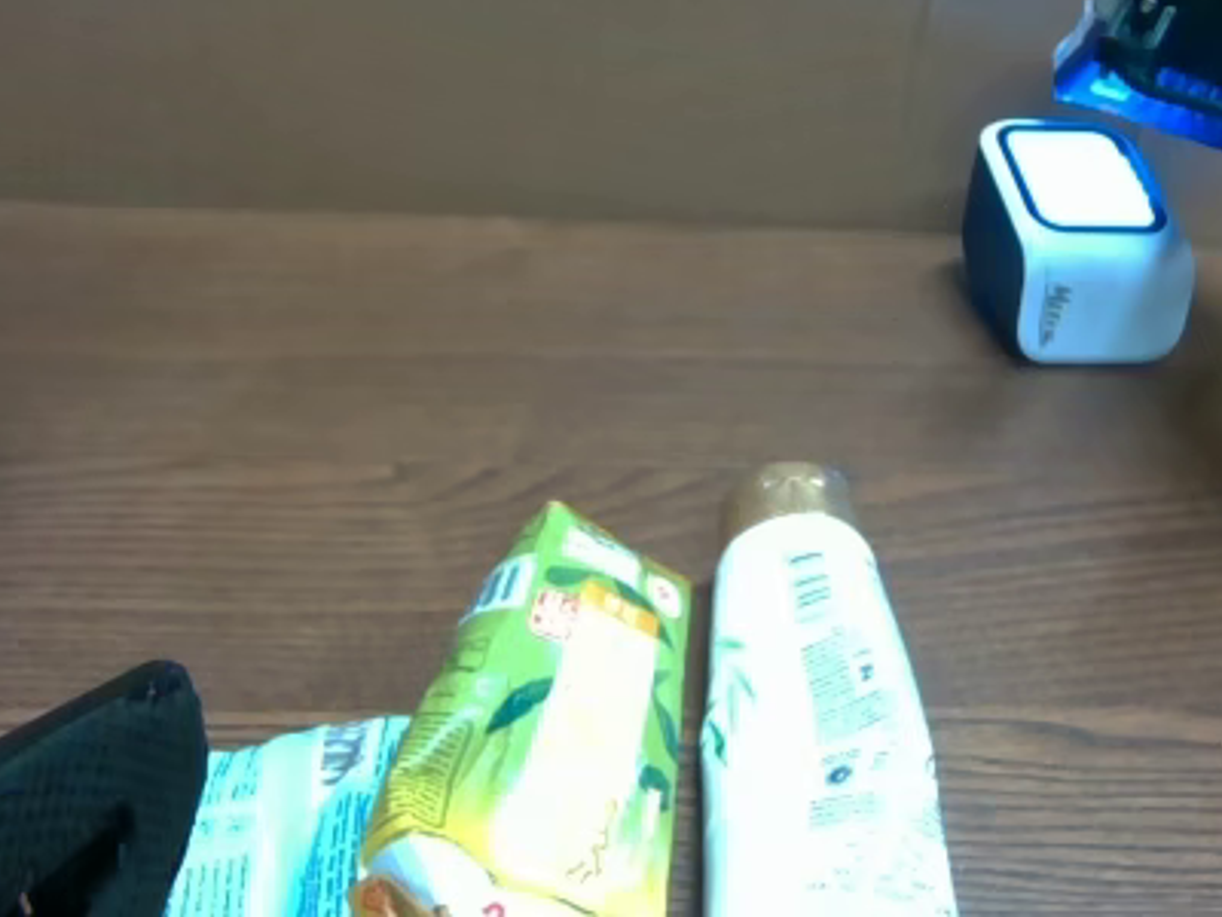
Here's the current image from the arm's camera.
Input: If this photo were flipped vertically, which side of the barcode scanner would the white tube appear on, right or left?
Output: left
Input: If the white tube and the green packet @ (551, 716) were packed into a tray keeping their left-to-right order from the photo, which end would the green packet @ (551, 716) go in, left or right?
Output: left
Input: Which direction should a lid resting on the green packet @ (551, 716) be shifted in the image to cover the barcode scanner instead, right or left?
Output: right
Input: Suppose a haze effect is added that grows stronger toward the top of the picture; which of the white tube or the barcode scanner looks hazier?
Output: the barcode scanner
